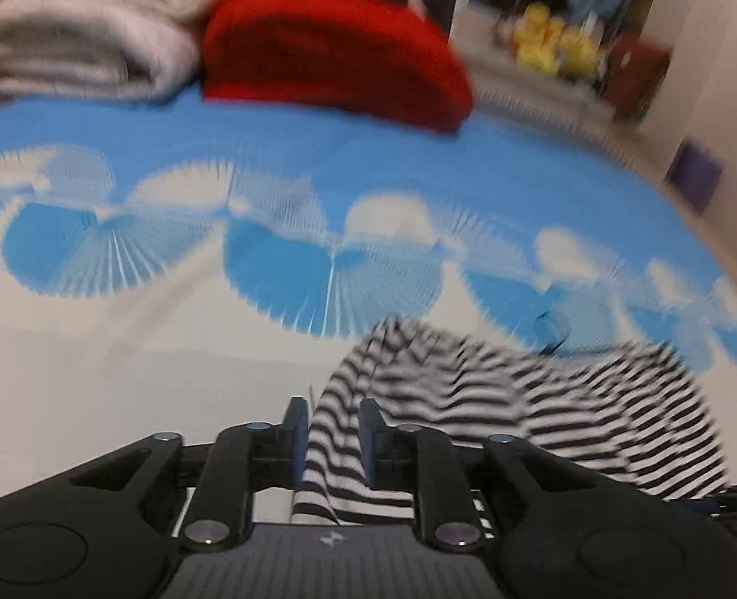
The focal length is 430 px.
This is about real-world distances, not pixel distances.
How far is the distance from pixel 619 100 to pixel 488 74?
1.818 feet

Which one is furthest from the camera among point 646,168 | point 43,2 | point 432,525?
point 646,168

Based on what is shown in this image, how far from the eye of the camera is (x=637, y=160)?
125.9 centimetres

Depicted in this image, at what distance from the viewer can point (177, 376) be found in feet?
1.09

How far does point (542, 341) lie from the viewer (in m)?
0.49

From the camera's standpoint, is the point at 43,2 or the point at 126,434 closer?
the point at 126,434

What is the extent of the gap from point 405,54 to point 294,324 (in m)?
0.60

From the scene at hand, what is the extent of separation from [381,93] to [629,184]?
0.81 metres

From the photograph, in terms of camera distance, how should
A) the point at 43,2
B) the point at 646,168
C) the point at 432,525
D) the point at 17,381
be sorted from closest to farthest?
the point at 432,525 < the point at 17,381 < the point at 43,2 < the point at 646,168

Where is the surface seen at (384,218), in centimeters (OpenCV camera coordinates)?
(2.3, -11.3, 58.6)

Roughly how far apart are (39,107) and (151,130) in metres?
0.31

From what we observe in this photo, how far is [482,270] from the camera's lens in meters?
0.56

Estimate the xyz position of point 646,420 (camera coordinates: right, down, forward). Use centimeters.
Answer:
(29.4, 12.4, 36.2)

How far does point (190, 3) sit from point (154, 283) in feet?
2.04

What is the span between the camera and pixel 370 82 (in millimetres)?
772

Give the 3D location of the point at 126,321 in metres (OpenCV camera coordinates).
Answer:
(-0.228, 0.020, 0.352)

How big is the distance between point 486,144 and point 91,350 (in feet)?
2.94

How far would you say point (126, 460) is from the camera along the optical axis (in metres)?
0.08

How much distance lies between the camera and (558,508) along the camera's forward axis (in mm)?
63

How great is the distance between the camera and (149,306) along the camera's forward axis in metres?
0.37

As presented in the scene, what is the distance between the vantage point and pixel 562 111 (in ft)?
4.33

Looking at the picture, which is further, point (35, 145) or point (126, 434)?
point (35, 145)

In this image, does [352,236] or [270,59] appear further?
[270,59]
